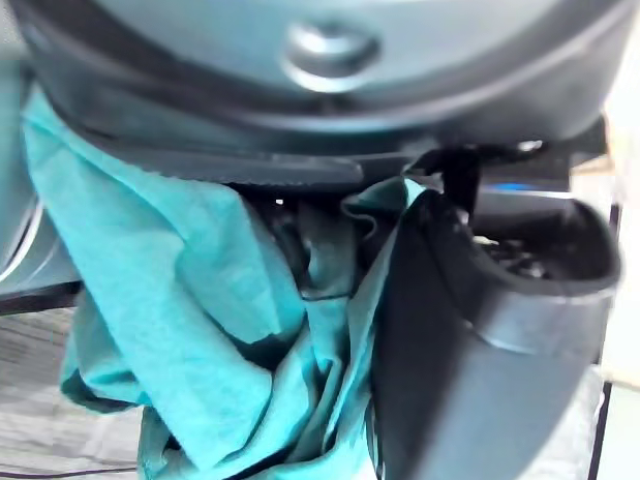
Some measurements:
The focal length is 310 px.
1. Guess how far the teal cloth at 184,336 is from the lens.
Roughly 7.0 centimetres from the viewpoint.
2. The surface at 338,191 is how far from the camera?
It's about 7.4 centimetres away.
3. Report the depth value at the surface at 264,93.
Somewhere near 4.7 centimetres.
4. Camera distance of the surface at 178,356?
The surface at 178,356 sits about 7.0 centimetres away.
5. Depth check: is the surface at 17,343 in front of the surface at 524,178 from the camera's point of view? Reply YES or NO.
NO
